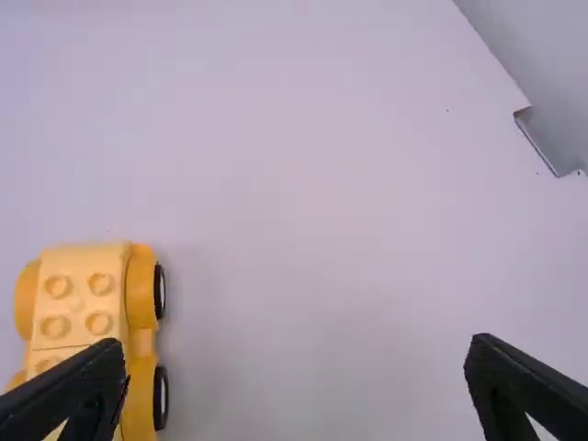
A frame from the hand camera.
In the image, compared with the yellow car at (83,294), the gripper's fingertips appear lower.
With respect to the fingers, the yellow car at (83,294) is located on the left.
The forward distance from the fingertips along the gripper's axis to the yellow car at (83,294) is 48mm.
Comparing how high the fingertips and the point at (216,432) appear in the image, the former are higher.
